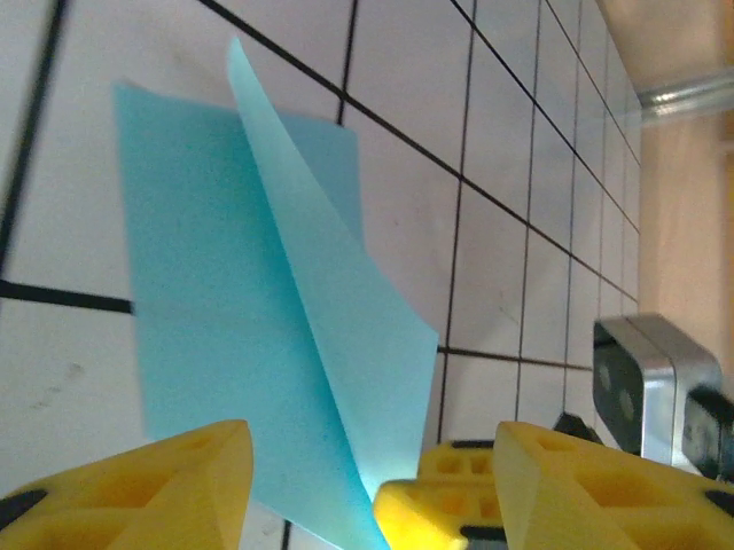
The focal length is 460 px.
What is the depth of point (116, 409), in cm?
12.2
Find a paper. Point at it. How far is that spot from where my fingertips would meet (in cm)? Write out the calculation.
Where the fingertips would meet: pixel (371, 442), depth: about 9.4 cm
Paper: pixel (271, 325), depth: about 16.1 cm
Forward = object depth - fingertip depth = 16.1 - 9.4 = 6.7 cm
Right of the fingertips: about -3.5 cm
Down from the fingertips: about -1.7 cm
Distance = sqrt(forward^2 + right^2 + down^2) = sqrt(6.7^2 + (-3.5)^2 + (-1.7)^2) = 7.7 cm
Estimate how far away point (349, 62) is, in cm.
19.5
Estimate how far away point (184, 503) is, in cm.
6.2
